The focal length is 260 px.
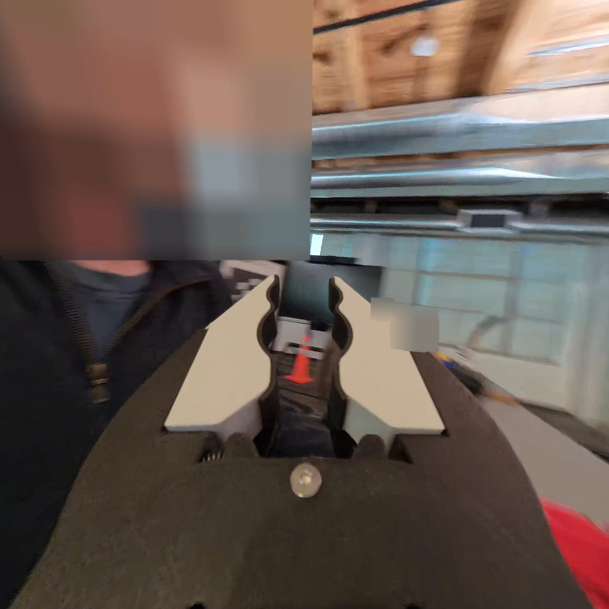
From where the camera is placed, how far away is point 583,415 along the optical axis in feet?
12.623

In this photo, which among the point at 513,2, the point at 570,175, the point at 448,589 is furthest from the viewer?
the point at 570,175

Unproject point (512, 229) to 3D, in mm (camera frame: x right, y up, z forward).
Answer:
(3076, 1113, 3774)

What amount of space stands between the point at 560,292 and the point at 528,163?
280.4cm

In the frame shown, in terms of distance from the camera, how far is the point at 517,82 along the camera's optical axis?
2.096 metres

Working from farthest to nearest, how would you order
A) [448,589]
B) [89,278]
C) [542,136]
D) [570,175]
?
[570,175] → [542,136] → [89,278] → [448,589]

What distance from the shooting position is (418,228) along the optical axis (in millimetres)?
4379

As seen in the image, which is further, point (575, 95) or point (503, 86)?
point (503, 86)

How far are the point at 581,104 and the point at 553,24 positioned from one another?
54.6 centimetres

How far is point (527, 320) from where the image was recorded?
14.292 feet

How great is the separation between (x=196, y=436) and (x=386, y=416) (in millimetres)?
47

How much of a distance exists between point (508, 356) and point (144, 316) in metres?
5.629

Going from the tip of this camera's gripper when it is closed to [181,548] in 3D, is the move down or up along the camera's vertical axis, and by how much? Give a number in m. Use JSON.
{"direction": "down", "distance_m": 0.054}

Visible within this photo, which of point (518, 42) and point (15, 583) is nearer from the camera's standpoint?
point (15, 583)

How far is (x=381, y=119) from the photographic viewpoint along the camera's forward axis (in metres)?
2.360

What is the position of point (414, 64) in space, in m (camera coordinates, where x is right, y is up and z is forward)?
(0.918, 2.009, 2.139)

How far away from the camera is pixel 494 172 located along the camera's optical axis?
2.727 meters

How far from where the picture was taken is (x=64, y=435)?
0.179m

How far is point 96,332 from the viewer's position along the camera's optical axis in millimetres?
222

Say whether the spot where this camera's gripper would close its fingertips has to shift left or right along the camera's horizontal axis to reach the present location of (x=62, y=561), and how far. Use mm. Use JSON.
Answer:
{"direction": "left", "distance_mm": 41}

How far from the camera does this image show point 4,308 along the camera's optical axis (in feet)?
0.542

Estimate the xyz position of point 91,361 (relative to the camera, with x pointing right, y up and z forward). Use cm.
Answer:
(-17.6, -4.7, 21.1)

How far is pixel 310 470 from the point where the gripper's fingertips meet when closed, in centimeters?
11.2

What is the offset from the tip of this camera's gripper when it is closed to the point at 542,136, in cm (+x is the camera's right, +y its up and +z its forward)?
(180.7, 125.9, 178.9)

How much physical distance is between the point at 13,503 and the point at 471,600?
241 millimetres

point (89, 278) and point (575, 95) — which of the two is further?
point (575, 95)

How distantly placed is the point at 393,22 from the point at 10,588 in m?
2.911
